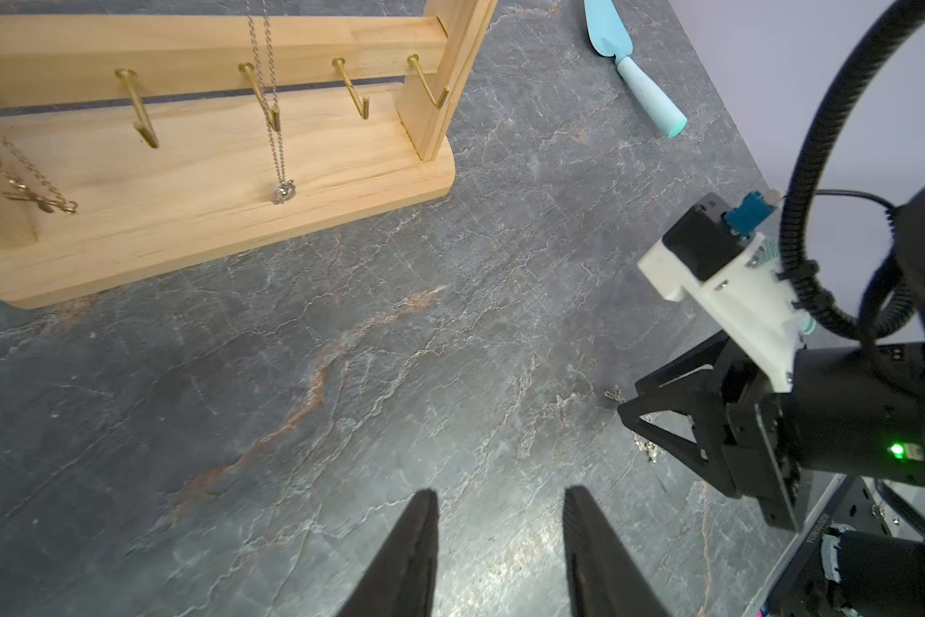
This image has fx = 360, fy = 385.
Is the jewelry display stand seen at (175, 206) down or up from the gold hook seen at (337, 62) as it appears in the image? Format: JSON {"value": "down"}
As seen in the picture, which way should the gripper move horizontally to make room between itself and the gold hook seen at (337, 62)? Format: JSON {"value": "right"}
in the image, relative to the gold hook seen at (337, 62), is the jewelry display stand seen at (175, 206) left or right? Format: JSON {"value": "left"}
